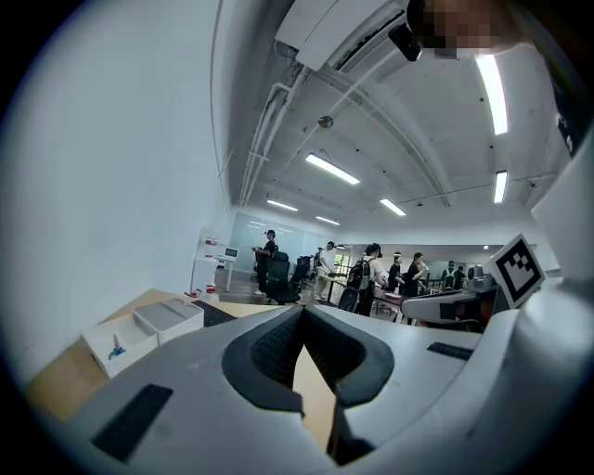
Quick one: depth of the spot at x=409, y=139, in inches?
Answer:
68.1 in.
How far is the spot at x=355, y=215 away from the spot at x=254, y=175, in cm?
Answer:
431.5 cm.
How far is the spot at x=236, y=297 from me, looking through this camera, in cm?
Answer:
261.1 cm.
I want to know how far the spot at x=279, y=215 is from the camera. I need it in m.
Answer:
5.413 m.
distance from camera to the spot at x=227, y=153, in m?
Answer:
1.954 m.
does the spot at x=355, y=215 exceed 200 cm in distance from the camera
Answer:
Yes.
